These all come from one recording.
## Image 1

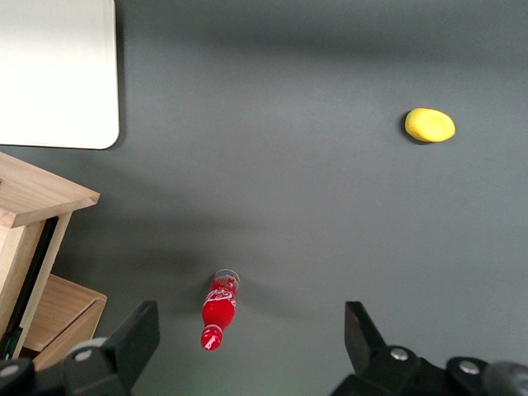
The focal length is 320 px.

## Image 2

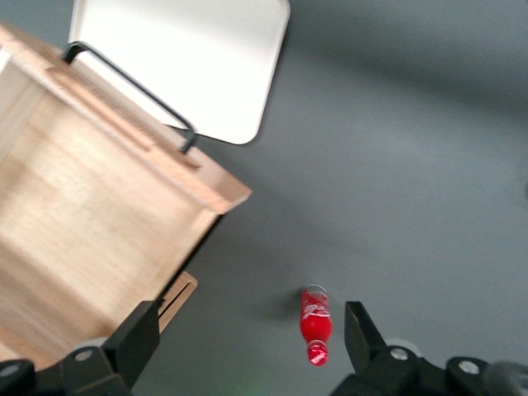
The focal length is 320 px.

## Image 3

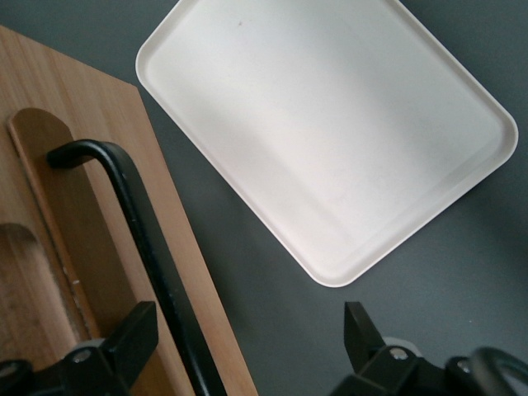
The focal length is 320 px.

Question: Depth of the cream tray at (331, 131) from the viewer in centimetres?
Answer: The camera is 36.3 centimeters from the cream tray at (331, 131).

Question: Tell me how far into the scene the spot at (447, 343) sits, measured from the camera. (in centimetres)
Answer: I'd estimate 36.2 centimeters.

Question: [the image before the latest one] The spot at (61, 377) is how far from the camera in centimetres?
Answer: It's roughly 9.1 centimeters from the lens.

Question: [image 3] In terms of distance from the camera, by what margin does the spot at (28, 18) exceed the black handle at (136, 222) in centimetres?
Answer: 29.1 centimeters.

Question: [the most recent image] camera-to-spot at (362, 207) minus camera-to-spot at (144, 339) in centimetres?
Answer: That's about 23.9 centimeters.

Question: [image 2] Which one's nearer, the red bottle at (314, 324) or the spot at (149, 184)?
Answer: The spot at (149, 184) is closest.

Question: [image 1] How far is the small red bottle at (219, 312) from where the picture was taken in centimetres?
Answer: About 48.5 centimeters from the camera.

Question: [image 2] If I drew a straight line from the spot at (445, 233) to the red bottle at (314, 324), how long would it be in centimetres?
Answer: About 29.9 centimeters, straight-line.

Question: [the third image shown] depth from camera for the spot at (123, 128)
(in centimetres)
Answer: Somewhere near 23.3 centimeters.

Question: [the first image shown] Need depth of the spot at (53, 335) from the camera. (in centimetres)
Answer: Around 47.0 centimeters.

